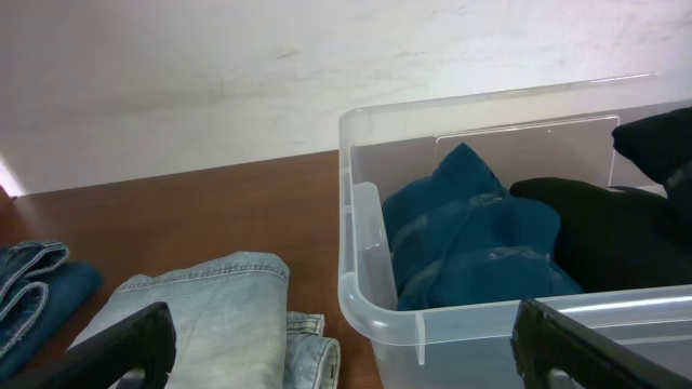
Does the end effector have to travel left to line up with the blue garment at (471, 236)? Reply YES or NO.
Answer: NO
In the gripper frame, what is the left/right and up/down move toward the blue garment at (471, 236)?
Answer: 97 mm right, then 75 mm down
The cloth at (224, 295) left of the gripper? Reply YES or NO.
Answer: YES
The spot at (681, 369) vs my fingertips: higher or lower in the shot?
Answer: lower
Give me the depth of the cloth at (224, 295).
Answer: 281 mm
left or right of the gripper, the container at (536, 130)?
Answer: right
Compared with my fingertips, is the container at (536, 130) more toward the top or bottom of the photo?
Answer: top
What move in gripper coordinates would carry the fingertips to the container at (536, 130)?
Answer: 198 mm right, then 27 mm down, then 288 mm forward
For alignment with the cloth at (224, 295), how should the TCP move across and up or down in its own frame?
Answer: 98 mm left, then 124 mm down
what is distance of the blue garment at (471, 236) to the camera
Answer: 271 mm
